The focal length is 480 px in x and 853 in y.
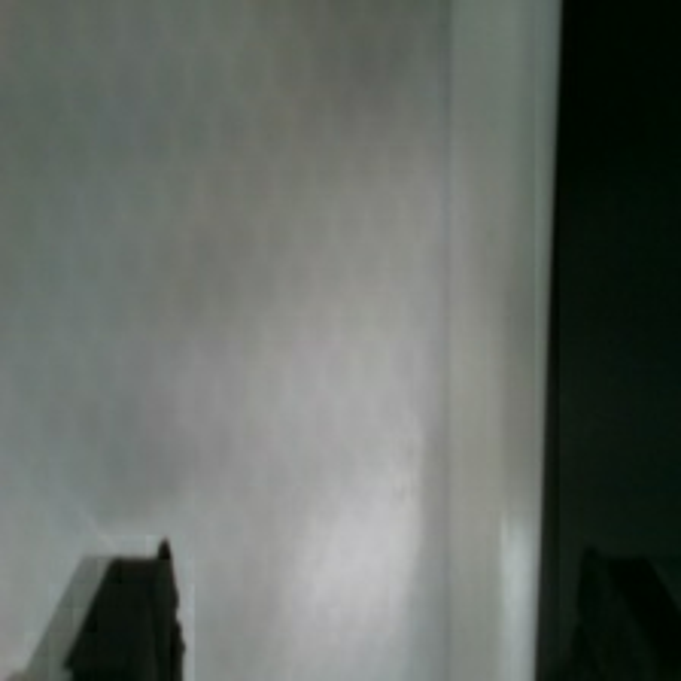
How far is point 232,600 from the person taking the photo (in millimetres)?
111

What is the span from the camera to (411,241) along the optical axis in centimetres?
10.2

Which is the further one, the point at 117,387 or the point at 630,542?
the point at 630,542

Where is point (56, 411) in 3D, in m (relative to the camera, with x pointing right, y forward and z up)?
(-0.059, 0.099, -0.009)

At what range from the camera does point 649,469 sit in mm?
120

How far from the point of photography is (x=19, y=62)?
0.283 feet

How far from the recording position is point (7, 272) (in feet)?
0.304

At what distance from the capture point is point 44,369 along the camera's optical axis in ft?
0.318

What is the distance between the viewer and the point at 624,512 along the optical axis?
121 millimetres

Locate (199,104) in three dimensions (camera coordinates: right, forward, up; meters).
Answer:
(-0.028, 0.092, 0.025)

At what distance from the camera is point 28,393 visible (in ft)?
0.319

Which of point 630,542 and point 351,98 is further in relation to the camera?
point 630,542

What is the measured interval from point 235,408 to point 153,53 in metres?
0.043

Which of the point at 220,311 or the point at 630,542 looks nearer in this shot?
the point at 220,311

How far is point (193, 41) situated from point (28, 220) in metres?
0.037

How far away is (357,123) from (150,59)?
0.040 meters

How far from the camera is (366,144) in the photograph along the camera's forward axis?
0.320ft

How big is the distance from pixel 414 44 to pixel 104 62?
5.9 centimetres

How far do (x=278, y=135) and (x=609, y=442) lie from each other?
0.088m

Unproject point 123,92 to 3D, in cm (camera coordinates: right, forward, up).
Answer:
(-4.2, 9.0, 2.6)

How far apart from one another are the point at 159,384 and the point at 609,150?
10.0 centimetres
